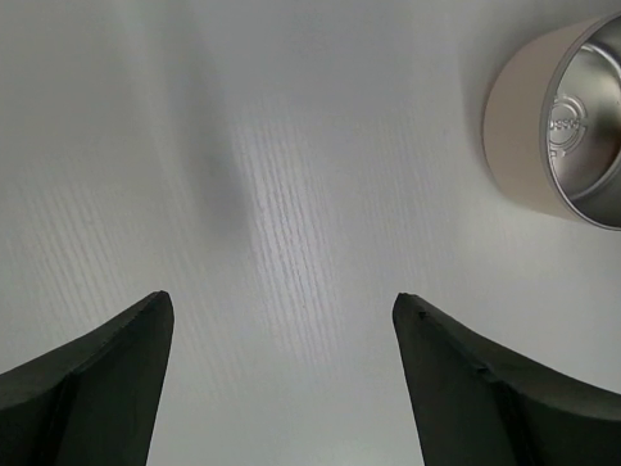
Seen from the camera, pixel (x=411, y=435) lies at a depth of 13.6 inches.
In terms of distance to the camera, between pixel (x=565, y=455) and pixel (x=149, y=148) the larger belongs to pixel (x=149, y=148).
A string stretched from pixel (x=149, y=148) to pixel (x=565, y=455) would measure 9.8 inches.
